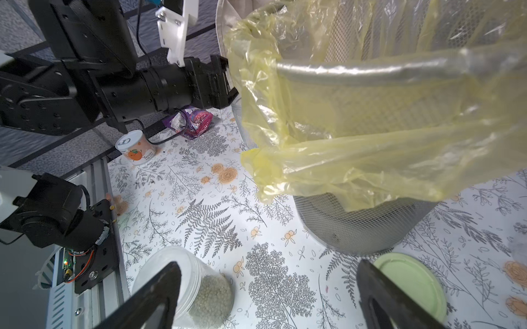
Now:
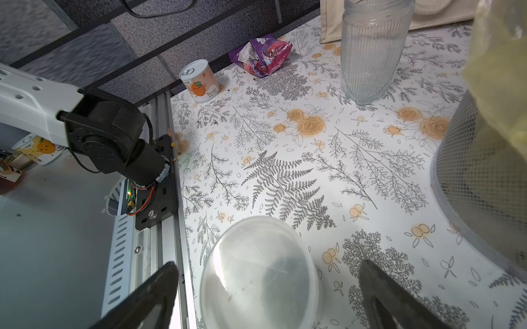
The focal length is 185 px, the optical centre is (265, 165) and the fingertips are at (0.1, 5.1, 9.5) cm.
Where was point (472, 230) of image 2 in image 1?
[311, 230]
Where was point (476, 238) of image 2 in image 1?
[313, 234]
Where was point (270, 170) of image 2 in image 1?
[198, 214]
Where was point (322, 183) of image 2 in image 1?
[234, 216]
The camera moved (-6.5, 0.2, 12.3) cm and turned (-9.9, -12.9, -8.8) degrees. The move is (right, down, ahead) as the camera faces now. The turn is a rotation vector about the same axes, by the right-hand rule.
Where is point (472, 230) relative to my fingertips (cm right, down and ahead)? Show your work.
Same point in image 1: (311, 230)
Lens distortion: small
Without the rotation = (311, 230) rotated by (9.9, 12.9, 8.8) degrees = (346, 209)
Disparity in x = 346 - 472 = -126 px
Pixels from centre = 346 - 265 = 81 px
Depth = (focal length * move right - pixels from centre * move ahead) / disparity = (185 * (-6.5) - 81 * 12.3) / (-126) = (-1202.5 - 996.3) / (-126) = -2198.8 / (-126) = 17.5 cm
Right of the camera ≈ 19.7 cm
Down from the camera ≈ 5.7 cm
Offset = (right, down, depth) - fingertips = (19.7, 5.7, 17.5) - (0.1, 5.1, 9.5) = (19.6, 0.6, 8.0) cm
If I closed now, would that point be between the fingertips? no
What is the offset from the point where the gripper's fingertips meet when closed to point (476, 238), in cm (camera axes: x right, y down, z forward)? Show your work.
Same point in image 1: (313, 234)
Lens distortion: small
Without the rotation = (313, 234) rotated by (9.9, 12.9, 8.8) degrees = (348, 213)
Disparity in x = 348 - 476 = -128 px
Pixels from centre = 348 - 265 = 83 px
Depth = (focal length * move right - pixels from centre * move ahead) / disparity = (185 * (-6.5) - 83 * 12.3) / (-128) = (-1202.5 - 1020.9) / (-128) = -2223.4 / (-128) = 17.4 cm
Right of the camera ≈ 19.9 cm
Down from the camera ≈ 6.4 cm
Offset = (right, down, depth) - fingertips = (19.9, 6.4, 17.4) - (0.1, 5.1, 9.5) = (19.8, 1.3, 7.9) cm
If I closed now, would that point be between the fingertips? no
